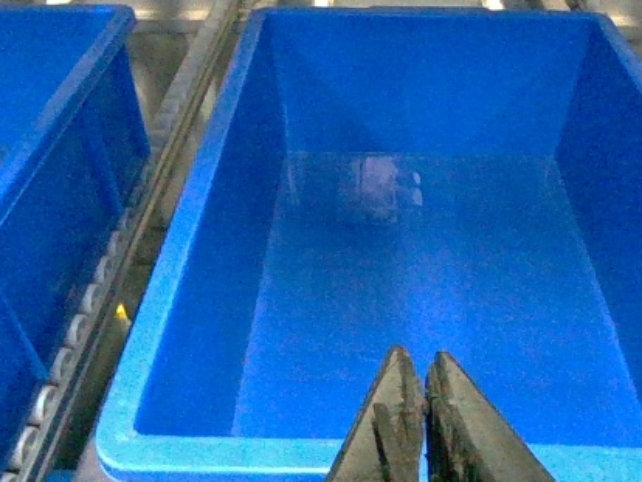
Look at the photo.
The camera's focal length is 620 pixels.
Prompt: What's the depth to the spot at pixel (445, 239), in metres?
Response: 0.622

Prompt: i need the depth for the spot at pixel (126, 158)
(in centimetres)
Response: 65.1

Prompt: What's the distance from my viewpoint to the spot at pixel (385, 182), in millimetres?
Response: 699

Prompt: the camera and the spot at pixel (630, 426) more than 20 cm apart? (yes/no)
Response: yes

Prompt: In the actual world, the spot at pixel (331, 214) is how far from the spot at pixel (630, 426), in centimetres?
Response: 34.7

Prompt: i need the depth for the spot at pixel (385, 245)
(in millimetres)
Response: 618

